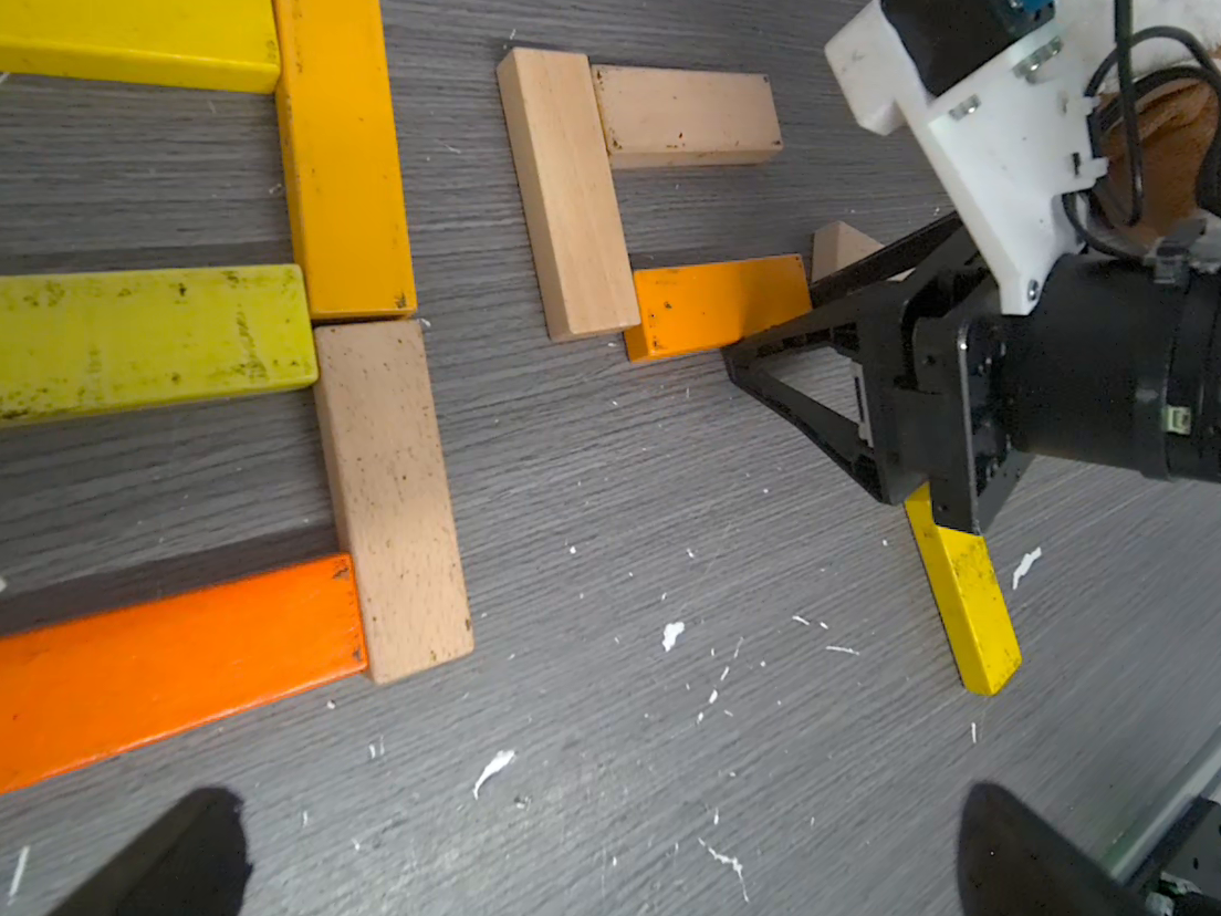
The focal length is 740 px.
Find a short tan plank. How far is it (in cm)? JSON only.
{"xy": [381, 436], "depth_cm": 20.1}
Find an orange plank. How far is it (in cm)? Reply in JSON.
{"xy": [20, 708], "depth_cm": 15.4}
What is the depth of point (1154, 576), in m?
0.469
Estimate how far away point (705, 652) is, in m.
0.269
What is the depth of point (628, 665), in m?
0.251
